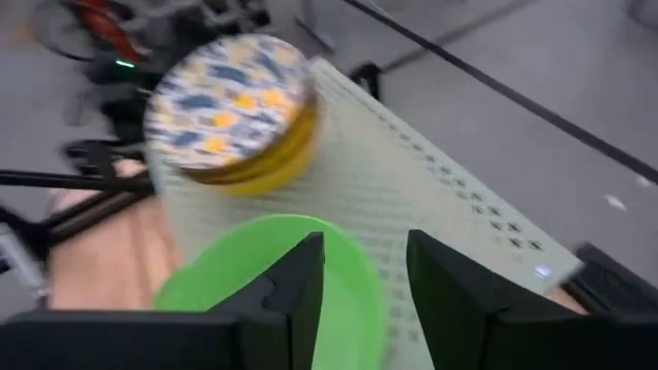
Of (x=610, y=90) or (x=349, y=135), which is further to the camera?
(x=610, y=90)

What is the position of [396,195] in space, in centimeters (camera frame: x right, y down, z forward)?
(5.0, 0.8, 25.6)

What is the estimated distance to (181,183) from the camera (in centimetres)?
30.2

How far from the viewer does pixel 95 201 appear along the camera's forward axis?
2.353ft

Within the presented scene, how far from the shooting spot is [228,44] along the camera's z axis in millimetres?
283

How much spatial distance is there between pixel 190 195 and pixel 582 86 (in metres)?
2.171

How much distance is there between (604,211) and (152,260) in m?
1.646

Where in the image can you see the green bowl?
(239, 255)

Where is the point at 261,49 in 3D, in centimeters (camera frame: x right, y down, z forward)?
(-5.6, -11.0, 26.8)

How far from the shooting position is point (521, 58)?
2005mm

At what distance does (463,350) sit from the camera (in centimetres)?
6.9

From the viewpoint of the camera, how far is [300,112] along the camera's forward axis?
23.4 centimetres

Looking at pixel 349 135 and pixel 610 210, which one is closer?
pixel 349 135

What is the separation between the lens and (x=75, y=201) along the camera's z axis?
0.734 m

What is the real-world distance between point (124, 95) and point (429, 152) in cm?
42.8

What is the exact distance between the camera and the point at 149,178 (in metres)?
0.705

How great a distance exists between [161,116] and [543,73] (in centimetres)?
220.4

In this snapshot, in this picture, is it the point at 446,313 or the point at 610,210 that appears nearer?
the point at 446,313
